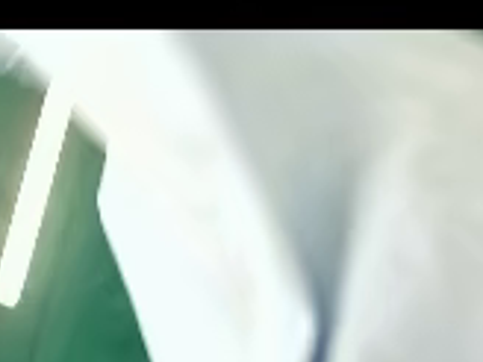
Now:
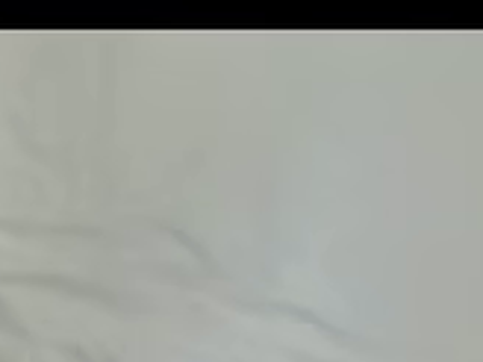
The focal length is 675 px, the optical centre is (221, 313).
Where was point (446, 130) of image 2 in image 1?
out of view
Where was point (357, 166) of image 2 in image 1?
out of view
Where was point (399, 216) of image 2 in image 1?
out of view
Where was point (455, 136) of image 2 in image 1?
out of view
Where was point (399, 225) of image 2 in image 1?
out of view
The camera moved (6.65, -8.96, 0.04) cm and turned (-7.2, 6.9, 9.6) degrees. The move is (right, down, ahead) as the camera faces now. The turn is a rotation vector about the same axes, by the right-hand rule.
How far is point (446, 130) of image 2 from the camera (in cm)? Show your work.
In image 1: out of view, so can't triangulate
Estimated depth ≈ 30.8 cm
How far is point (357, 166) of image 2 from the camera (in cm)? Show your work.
In image 1: out of view, so can't triangulate
Estimated depth ≈ 32.6 cm
